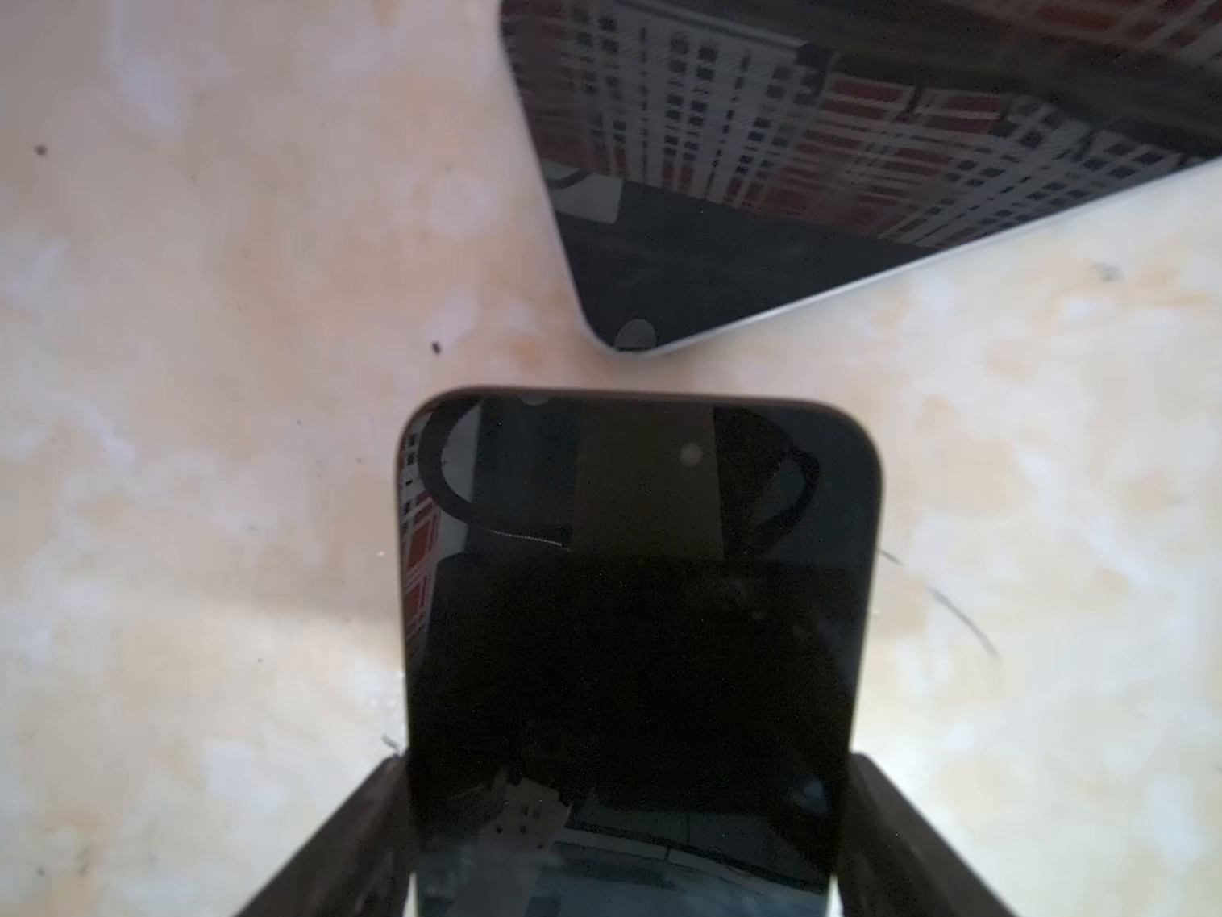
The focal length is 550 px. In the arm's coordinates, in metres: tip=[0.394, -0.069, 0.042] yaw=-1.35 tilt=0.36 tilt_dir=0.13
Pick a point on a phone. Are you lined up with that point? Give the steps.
Phone: at (561, 791)
Spot straight below the gripper: (614, 696)
Gap right in the picture ≈ -0.009 m
Gap up in the picture ≈ 0.005 m (measured in the arm's xy plane; from this camera angle, the point appears below the landing spot)
Picture right, in the arm's axes = (cos(yaw), sin(yaw)) = (cos(-1.35), sin(-1.35)) = (0.219, -0.976)
Picture up, in the arm's axes = (-sin(yaw), cos(yaw)) = (0.976, 0.219)
Move = gap right · picture right + gap up · picture up = -0.009 · (0.219, -0.976) + 0.005 · (0.976, 0.219) = (0.003, 0.010) m
Goal = tip + move = (0.394, -0.069) + (0.003, 0.010) = (0.397, -0.059) m
Distance to move = √(0.003² + 0.010²) = 0.010 m
Lined up (within 0.02 m)? 0.010 < 0.02, so yes
